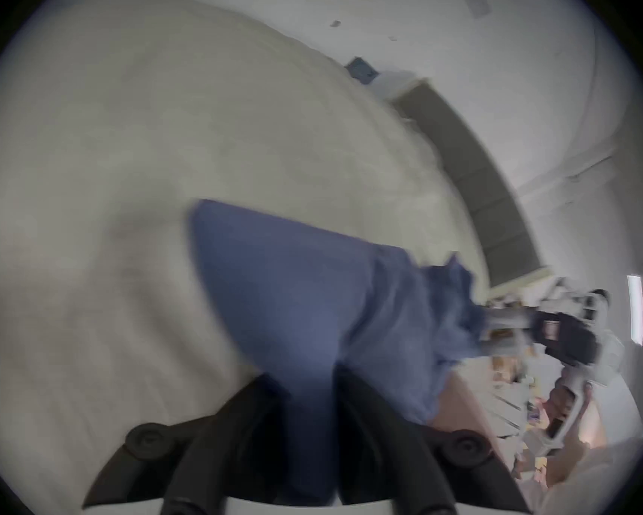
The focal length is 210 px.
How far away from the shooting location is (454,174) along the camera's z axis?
820 millimetres

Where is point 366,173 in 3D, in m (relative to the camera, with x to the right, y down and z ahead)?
(0.065, -0.120, 0.286)

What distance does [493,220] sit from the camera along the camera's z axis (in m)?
0.71

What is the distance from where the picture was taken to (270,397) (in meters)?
0.07

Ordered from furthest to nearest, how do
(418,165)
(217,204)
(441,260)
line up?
(418,165) > (441,260) > (217,204)

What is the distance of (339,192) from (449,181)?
2.719 ft

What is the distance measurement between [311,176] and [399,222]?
6.34 inches

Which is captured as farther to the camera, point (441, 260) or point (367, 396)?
point (441, 260)

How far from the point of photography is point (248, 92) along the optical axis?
186mm

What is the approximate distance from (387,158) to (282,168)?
29.5 centimetres

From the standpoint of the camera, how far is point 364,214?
235 millimetres

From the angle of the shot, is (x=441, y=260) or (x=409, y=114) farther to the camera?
(x=409, y=114)

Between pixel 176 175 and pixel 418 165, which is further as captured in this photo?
pixel 418 165

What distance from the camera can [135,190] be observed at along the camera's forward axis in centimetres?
8.5

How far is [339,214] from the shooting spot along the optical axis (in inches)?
7.87

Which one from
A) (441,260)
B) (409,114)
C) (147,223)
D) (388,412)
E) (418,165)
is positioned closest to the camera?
(388,412)

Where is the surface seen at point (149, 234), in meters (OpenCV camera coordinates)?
(-0.088, -0.013, 0.086)

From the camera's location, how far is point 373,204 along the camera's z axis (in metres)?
0.26

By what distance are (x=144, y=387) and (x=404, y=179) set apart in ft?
1.55

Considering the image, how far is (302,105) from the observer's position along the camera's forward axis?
251 millimetres

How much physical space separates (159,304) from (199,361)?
33mm

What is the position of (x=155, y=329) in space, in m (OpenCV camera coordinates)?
(-0.076, 0.032, 0.073)
